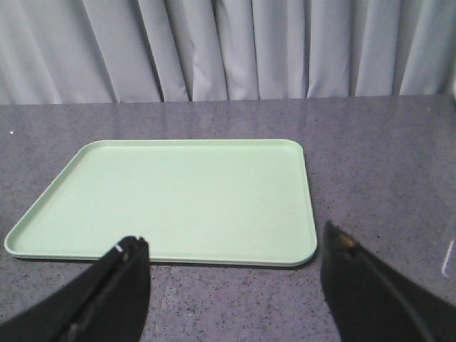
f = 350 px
Determine the axial distance between the fingertips and the green tray @ (208, 201).

333 millimeters.

How far is the green tray @ (208, 201) displaced sideways from the gripper fingers?

Left: 29 millimeters.

